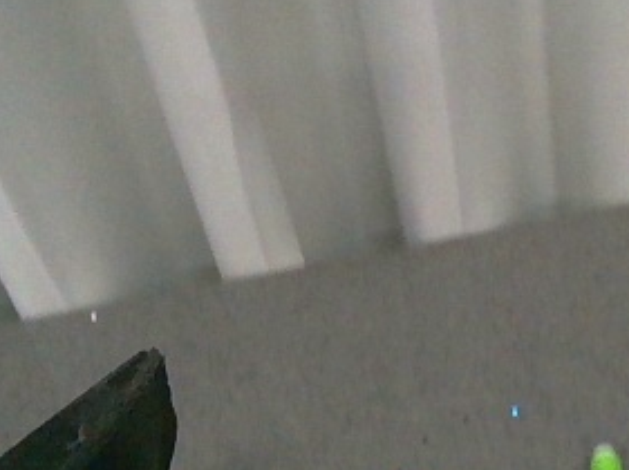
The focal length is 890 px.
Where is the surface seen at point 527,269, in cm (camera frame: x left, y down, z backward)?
(-14.2, 2.3, -58.5)

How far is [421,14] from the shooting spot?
55.1 cm

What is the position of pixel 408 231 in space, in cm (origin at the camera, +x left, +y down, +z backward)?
(-7.1, -0.3, -67.1)

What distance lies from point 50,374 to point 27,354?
33 millimetres

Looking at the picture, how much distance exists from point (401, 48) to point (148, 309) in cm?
25.2

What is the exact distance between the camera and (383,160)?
0.648 meters

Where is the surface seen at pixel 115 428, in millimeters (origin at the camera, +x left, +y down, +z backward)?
(19, 19, -91)

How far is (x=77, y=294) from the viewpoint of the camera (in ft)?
2.184

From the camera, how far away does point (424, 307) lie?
581 millimetres

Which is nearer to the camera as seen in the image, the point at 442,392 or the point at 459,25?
the point at 442,392

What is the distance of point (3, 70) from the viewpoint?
1.865ft

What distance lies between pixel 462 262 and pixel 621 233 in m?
0.111

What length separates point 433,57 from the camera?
56.7cm

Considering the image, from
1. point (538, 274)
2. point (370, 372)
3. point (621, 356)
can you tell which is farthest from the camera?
point (538, 274)

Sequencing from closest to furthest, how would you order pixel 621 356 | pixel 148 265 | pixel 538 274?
pixel 621 356 → pixel 538 274 → pixel 148 265

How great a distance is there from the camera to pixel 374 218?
0.688m

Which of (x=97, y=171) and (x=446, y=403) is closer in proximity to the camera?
(x=446, y=403)

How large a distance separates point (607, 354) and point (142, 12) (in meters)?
0.343

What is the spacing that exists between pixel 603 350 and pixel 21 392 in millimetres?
368

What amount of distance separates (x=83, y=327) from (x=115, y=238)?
69 millimetres

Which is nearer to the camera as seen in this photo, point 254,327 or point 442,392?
point 442,392

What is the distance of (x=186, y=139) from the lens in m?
0.601

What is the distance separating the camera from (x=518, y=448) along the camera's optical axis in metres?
0.472
